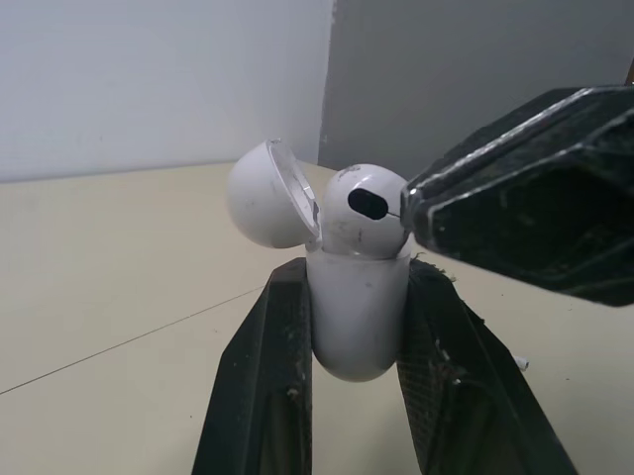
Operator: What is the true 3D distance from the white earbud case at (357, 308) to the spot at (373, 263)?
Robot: about 0.9 centimetres
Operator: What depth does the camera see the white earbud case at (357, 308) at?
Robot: about 7.2 centimetres
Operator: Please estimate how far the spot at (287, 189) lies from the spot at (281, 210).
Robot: about 0.4 centimetres
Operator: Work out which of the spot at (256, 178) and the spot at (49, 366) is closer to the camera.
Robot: the spot at (256, 178)
